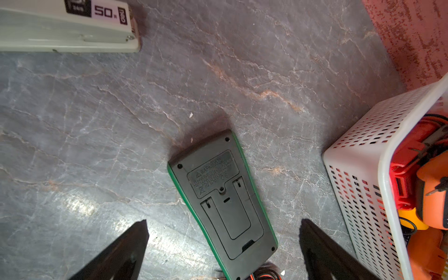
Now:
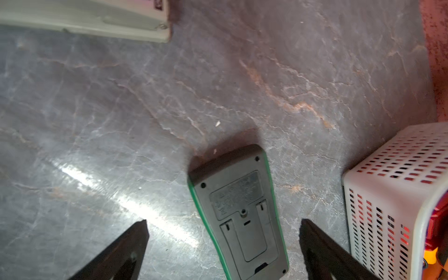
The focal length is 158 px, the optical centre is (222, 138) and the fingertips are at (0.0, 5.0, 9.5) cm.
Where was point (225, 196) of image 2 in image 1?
[202, 175]
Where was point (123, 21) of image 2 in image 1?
[99, 37]
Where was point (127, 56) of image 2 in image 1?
[106, 66]
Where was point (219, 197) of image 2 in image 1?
[196, 176]
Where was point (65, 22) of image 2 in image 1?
[53, 44]
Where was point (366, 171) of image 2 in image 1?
[340, 145]
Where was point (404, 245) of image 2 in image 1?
[381, 205]
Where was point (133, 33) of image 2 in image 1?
[108, 46]
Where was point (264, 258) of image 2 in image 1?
[250, 235]
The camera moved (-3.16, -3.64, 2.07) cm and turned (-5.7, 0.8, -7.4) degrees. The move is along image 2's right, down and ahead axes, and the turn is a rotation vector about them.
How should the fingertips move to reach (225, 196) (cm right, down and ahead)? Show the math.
In image 1: (202, 175)
Lens distortion: small
Without the rotation = (202, 175) rotated by (5.7, -0.8, 7.4) degrees = (197, 156)
Shift in y = 156 − 196 = -40 px
Pixels from centre = 156 − 138 = 18 px
Depth = (focal length × move down − pixels from centre × move ahead) ÷ shift = (158 × (-3.64) − 18 × 2.07) ÷ (-40) = (-575.12 − 37.26) ÷ (-40) = -612.38 ÷ (-40) = 15.3 cm
Right of the camera ≈ 0.3 cm
Down from the camera ≈ 5.2 cm
From the fingertips = (right, down, depth) − fingertips = (0.3, 5.2, 15.3) − (0.0, 5.0, 9.5) = (0.3, 0.2, 5.8) cm
Between the fingers? no
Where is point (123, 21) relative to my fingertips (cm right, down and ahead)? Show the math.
In image 1: (99, 37)
Lens distortion: small
Without the rotation = (99, 37) rotated by (5.7, -0.8, 7.4) degrees = (102, -5)
Shift in y = -5 − 21 = -26 px
Pixels from centre = -5 − 138 = -143 px
Depth = (focal length × move down − pixels from centre × move ahead) ÷ shift = (158 × (-3.64) − (-143) × 2.07) ÷ (-26) = (-575.12 − (-296.01)) ÷ (-26) = -279.11 ÷ (-26) = 10.7 cm
Right of the camera ≈ -6.7 cm
Down from the camera ≈ -7.5 cm
From the fingertips = (right, down, depth) − fingertips = (-6.7, -7.5, 10.7) − (0.0, 5.0, 9.5) = (-6.7, -12.5, 1.2) cm
Between the fingers? no
